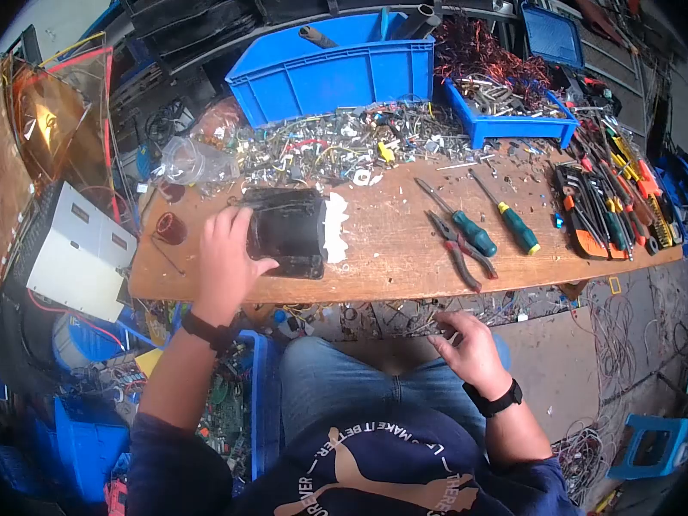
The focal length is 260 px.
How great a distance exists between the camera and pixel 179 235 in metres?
0.499

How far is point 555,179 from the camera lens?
411 millimetres

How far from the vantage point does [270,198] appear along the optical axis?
0.370 m

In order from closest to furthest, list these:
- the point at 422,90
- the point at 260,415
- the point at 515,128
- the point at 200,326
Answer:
the point at 200,326, the point at 515,128, the point at 422,90, the point at 260,415

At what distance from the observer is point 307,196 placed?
36.2cm

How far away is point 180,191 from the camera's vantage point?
22.73 inches

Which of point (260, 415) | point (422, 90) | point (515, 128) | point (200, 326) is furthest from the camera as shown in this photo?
point (260, 415)

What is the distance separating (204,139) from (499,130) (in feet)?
2.359

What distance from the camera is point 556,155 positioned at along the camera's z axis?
1.433 feet

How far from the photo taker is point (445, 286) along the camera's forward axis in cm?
38.8

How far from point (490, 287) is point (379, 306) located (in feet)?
2.459

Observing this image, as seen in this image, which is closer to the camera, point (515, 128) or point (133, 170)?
point (515, 128)

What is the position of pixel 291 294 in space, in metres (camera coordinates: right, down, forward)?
(-0.087, 0.060, 0.428)

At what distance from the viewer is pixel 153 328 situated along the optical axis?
2.698 ft

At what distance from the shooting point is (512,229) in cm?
38.7

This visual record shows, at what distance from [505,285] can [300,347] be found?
0.480m

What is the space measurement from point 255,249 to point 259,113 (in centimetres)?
40.0

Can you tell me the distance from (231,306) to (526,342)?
43.58 inches

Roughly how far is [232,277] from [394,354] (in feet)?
2.421

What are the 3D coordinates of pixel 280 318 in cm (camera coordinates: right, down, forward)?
(-27.8, 26.4, 111.8)

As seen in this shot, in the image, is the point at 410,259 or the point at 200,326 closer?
the point at 200,326

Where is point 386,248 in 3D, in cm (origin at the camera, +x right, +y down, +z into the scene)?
(6.9, -1.6, 42.8)

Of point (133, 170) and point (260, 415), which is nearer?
point (260, 415)
